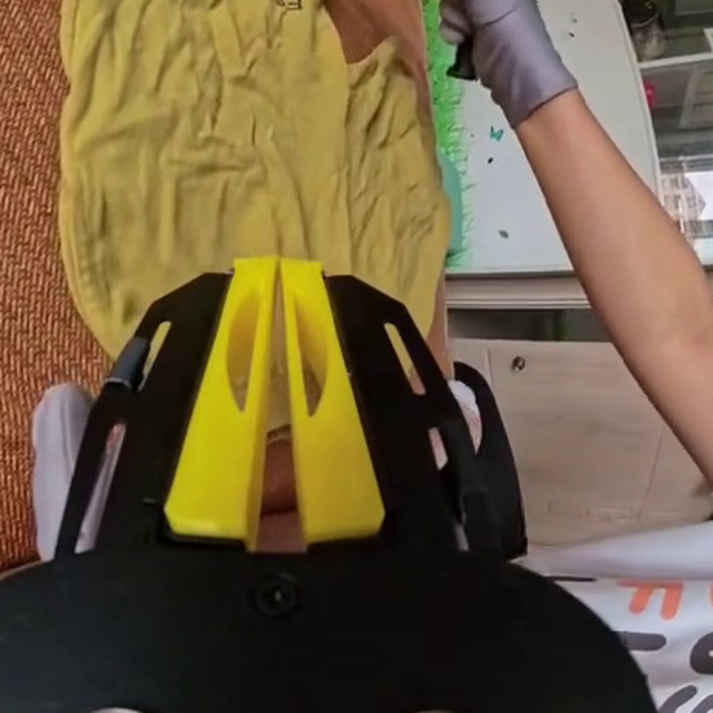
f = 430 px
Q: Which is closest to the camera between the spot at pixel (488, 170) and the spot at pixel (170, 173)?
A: The spot at pixel (170, 173)
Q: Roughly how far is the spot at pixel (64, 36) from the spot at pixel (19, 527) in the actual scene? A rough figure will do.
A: 16 inches
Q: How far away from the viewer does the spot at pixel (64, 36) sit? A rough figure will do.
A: 9 inches
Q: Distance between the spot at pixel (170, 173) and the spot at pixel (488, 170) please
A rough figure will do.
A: 84 inches
